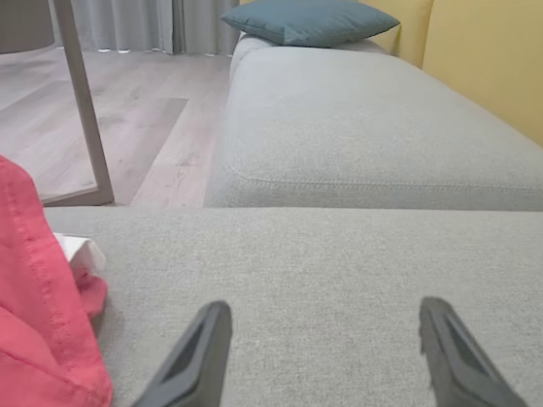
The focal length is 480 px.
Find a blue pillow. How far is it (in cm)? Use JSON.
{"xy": [320, 20], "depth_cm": 158.4}
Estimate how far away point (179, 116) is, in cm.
205.7
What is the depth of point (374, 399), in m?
0.249
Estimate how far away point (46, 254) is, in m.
0.262
